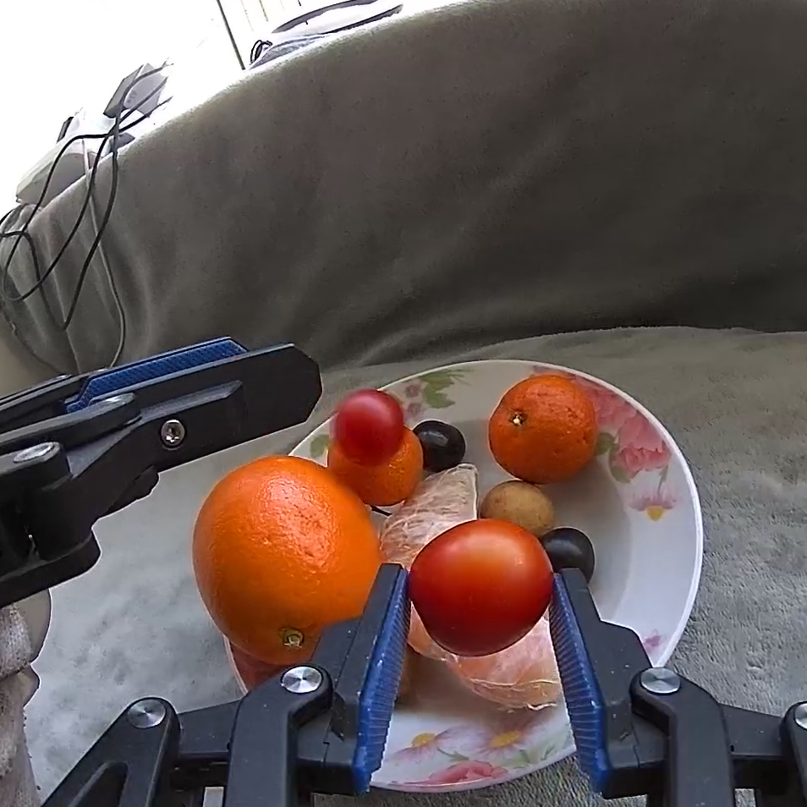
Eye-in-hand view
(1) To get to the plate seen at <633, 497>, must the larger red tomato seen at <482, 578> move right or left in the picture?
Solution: Right.
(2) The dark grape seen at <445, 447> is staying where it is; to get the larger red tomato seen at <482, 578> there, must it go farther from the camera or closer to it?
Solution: Farther.
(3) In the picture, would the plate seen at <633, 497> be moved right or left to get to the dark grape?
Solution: Left.
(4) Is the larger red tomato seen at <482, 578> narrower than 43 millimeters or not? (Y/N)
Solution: Y.
